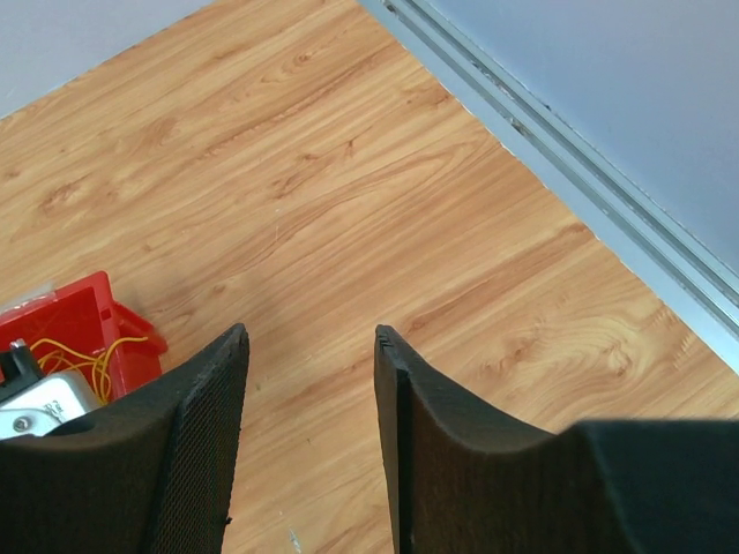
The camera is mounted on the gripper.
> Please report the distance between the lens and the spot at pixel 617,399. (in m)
0.33 metres
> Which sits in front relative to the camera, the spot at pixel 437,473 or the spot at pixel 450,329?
the spot at pixel 437,473
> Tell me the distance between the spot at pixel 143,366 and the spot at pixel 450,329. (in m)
0.22 metres
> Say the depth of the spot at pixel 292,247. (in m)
0.40 metres
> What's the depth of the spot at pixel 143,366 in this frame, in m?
0.33 metres
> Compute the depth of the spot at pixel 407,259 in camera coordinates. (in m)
0.39 metres
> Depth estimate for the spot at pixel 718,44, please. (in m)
0.32 metres
